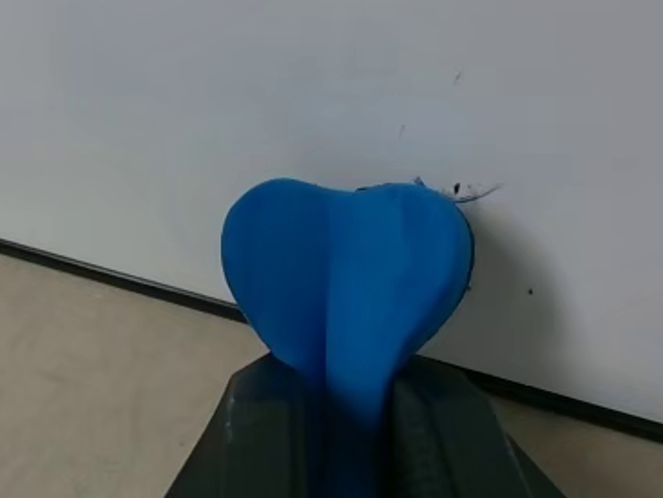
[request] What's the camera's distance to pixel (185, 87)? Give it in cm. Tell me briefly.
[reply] About 11.2 centimeters from the camera.
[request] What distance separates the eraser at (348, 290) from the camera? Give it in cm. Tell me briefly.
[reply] About 9.1 centimeters.
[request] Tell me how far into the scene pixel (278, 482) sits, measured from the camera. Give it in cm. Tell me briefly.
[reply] The camera is 6.6 centimeters from pixel (278, 482).
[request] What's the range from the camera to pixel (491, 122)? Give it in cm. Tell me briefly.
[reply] The camera is 10.1 centimeters from pixel (491, 122).
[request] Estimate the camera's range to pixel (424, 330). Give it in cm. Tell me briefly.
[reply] It's roughly 8.9 centimeters from the lens.
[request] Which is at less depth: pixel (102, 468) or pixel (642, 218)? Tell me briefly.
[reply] Closer: pixel (642, 218)
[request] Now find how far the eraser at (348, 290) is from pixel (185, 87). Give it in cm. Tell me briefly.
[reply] They're about 4.5 centimeters apart.
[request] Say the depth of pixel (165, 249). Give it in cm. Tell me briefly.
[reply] 13.7 centimeters or so.
